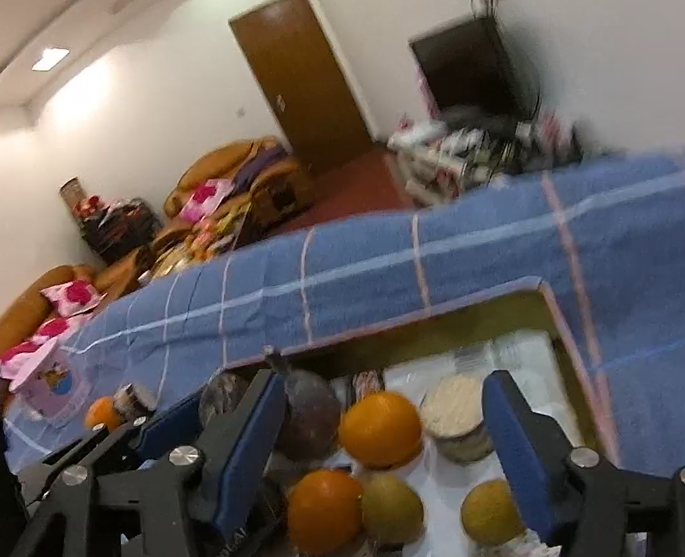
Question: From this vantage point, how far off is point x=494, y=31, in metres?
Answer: 1.106

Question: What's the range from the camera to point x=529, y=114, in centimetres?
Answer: 127.3

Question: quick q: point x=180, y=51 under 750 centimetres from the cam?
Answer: yes

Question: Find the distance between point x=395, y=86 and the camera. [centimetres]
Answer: 287.8

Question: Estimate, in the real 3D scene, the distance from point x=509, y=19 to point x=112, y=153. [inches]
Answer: 165.5

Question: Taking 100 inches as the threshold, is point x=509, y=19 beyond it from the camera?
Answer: no

